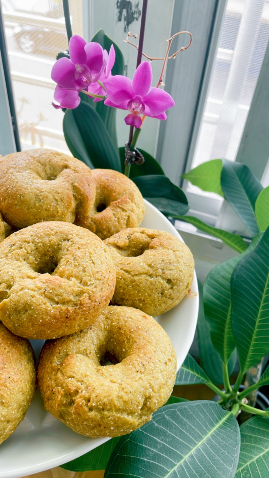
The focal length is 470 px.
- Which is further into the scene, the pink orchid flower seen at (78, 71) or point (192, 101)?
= point (192, 101)
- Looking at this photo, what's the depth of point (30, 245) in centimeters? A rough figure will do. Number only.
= 36
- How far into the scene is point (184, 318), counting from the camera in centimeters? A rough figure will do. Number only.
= 40
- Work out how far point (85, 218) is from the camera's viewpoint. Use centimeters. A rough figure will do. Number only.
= 41
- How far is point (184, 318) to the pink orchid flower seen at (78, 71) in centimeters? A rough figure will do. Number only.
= 23
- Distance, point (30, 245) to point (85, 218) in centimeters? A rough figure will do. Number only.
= 7
